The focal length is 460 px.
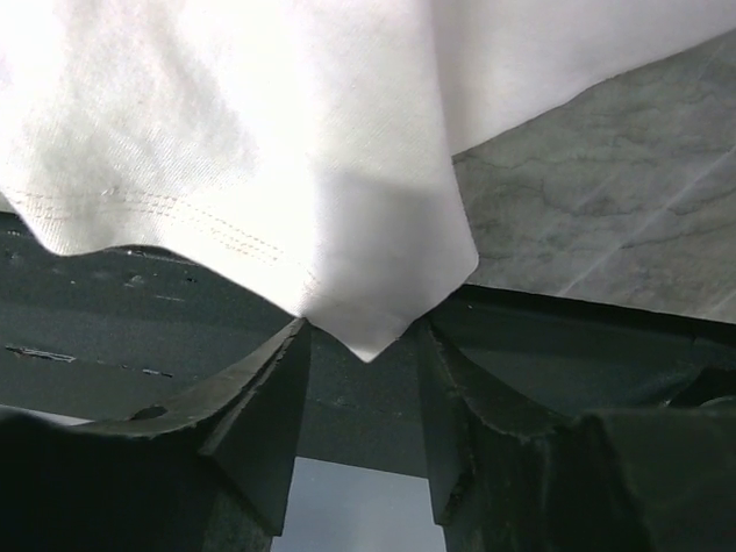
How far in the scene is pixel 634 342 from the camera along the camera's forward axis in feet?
0.45

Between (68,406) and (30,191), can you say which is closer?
(30,191)

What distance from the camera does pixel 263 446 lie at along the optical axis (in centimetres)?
8.9

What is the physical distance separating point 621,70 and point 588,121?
0.01m

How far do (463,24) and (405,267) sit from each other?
0.197ft

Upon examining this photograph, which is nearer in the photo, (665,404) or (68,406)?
(665,404)

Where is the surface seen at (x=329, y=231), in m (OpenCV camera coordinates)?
(-0.010, -0.012, 0.120)

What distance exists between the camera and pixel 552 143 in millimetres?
100

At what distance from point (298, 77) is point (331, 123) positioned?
1.2 centimetres

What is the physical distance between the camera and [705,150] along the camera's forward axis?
0.314 ft

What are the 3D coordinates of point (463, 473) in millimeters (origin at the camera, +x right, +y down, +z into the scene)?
(13, 26, 60)

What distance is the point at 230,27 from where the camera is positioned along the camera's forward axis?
91 mm

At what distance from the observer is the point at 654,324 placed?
13.2cm

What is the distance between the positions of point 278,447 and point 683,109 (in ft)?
0.37

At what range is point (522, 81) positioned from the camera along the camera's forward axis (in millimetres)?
93

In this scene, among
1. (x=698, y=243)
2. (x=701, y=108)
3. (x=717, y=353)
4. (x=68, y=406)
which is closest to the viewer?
(x=701, y=108)

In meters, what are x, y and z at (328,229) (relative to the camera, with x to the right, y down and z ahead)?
(-0.010, -0.012, 0.120)

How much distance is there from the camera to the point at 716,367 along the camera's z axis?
0.14 meters

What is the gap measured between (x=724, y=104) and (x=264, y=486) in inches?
4.68

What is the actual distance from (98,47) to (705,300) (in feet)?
0.54

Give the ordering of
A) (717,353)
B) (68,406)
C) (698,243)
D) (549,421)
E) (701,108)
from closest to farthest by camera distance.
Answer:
(549,421), (701,108), (698,243), (717,353), (68,406)

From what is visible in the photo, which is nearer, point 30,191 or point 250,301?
point 30,191

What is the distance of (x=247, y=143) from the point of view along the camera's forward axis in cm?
11.0
